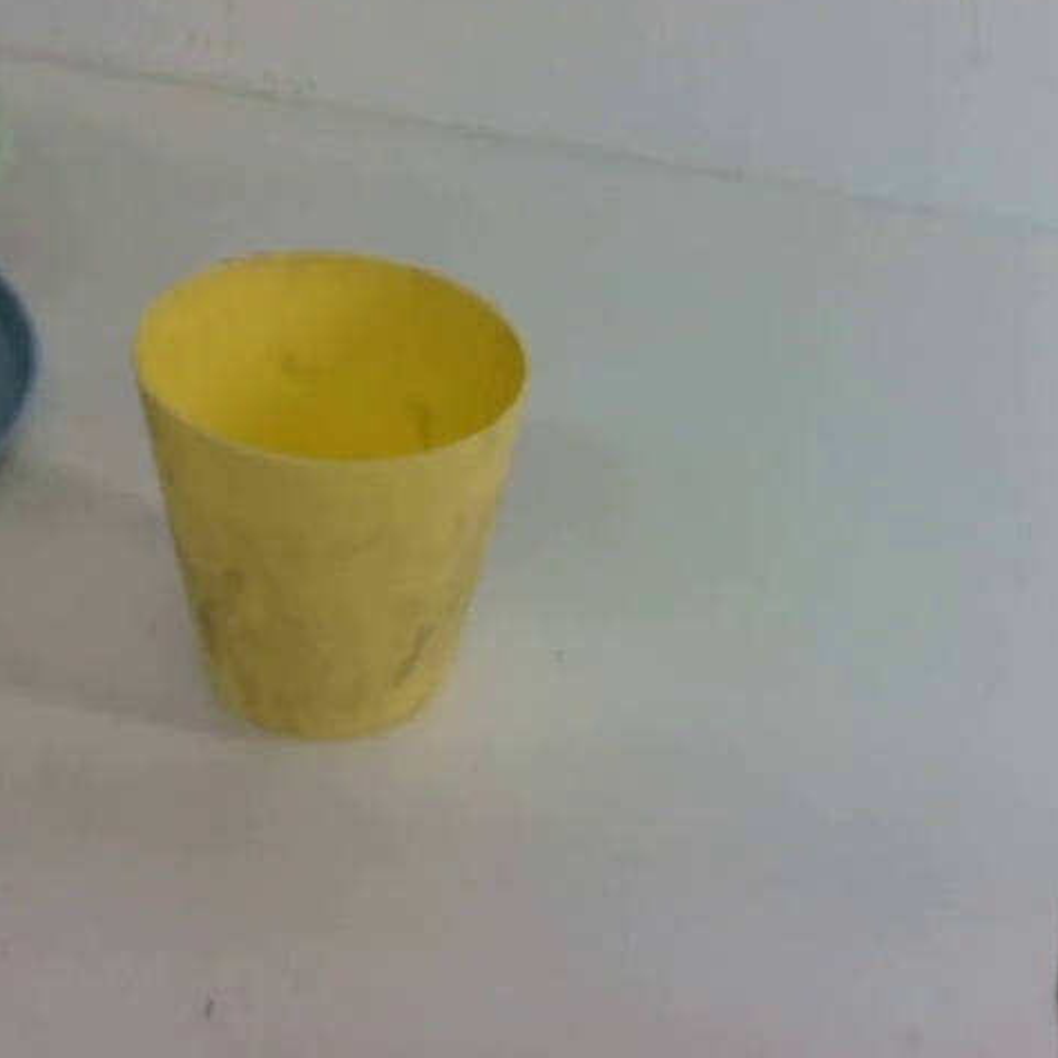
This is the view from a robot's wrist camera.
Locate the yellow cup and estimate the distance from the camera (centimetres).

<331, 489>, 25 centimetres

